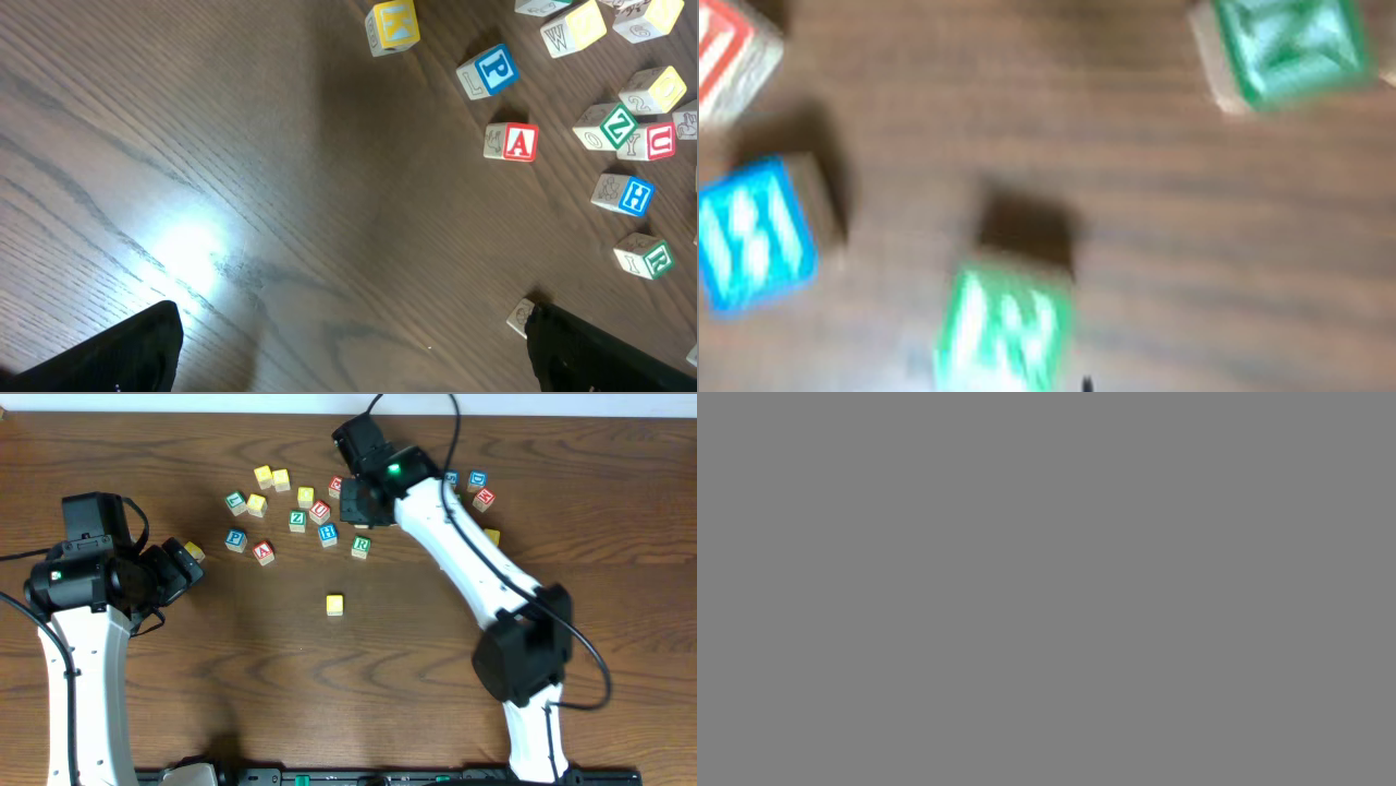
Give me the depth of the spot at (1018, 3). Roughly is fine.
about 9 inches

Check: the spot at (985, 326) nearer than 5 inches to camera?
nope

Which of the spot at (930, 348) or the spot at (794, 274) is the shorter distance from the camera?
the spot at (794, 274)

